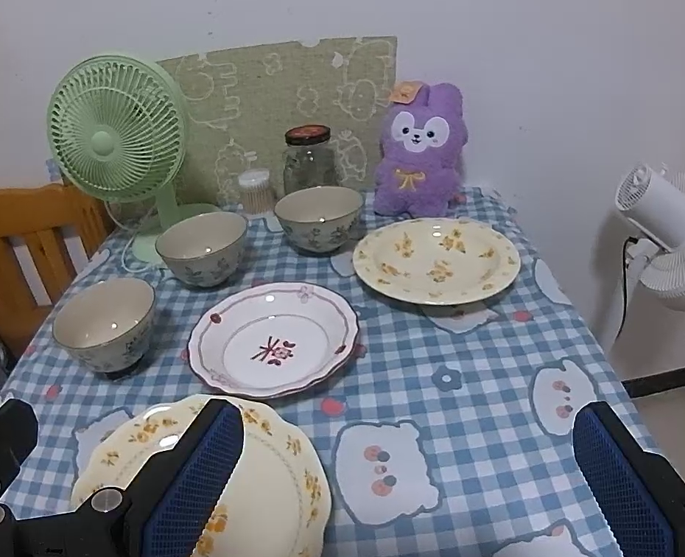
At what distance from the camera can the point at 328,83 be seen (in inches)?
27.61

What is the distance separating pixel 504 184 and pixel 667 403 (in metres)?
0.99

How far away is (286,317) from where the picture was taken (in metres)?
0.51

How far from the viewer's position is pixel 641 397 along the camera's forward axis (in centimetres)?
118.3

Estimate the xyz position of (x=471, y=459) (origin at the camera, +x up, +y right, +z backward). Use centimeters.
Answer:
(-14.9, 10.3, -34.1)

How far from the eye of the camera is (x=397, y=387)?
0.42 meters

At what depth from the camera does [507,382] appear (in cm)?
40.7

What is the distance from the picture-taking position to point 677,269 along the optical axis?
24.88 inches

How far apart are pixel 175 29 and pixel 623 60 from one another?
79.6 centimetres

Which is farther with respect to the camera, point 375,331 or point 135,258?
point 135,258

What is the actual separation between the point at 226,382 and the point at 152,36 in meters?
0.59

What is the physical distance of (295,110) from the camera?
72.6 centimetres

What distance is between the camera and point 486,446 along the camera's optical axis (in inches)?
13.79

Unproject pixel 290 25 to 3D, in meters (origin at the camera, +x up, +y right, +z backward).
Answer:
(0.403, -0.095, -0.646)

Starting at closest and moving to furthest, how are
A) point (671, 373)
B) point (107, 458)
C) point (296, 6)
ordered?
point (107, 458) < point (296, 6) < point (671, 373)

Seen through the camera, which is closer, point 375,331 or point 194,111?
point 375,331

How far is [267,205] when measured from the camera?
0.75m

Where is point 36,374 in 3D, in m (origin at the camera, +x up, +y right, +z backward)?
(-0.114, -0.383, -0.459)

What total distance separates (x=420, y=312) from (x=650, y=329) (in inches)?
35.92

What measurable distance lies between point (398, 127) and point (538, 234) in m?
0.39

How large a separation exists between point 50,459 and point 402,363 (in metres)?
0.38

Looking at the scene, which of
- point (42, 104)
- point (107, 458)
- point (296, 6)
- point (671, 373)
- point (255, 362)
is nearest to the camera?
point (107, 458)

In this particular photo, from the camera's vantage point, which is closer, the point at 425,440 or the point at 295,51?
the point at 425,440
